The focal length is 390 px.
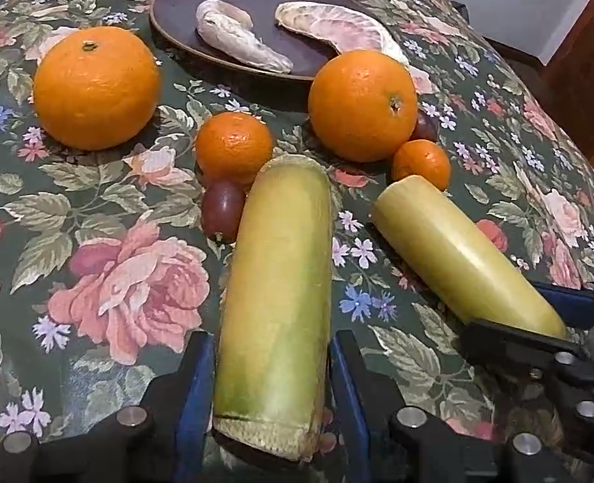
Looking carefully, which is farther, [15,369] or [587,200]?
[587,200]

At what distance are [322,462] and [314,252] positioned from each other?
2.92 inches

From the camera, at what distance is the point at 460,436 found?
7.2cm

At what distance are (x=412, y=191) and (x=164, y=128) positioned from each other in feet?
0.428

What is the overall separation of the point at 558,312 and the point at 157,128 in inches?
8.78

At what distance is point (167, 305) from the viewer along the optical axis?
0.456ft

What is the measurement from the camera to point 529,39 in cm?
178.5

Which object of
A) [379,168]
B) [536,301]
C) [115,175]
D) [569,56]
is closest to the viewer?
[536,301]

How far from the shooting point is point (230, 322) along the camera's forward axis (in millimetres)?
120

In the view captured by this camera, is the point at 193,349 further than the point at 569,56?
No

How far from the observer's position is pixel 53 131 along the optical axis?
0.154 meters

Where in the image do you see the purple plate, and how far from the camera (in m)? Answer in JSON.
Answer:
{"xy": [180, 17], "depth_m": 0.246}

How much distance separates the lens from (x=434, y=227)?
0.534ft

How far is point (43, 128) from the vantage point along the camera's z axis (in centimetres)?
15.6

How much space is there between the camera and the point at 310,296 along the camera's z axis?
122 mm

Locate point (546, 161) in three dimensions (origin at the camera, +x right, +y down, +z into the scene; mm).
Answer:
(236, -74, 311)

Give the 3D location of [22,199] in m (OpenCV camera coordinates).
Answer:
(-0.122, -0.019, 0.144)

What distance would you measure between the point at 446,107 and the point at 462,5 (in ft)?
5.032
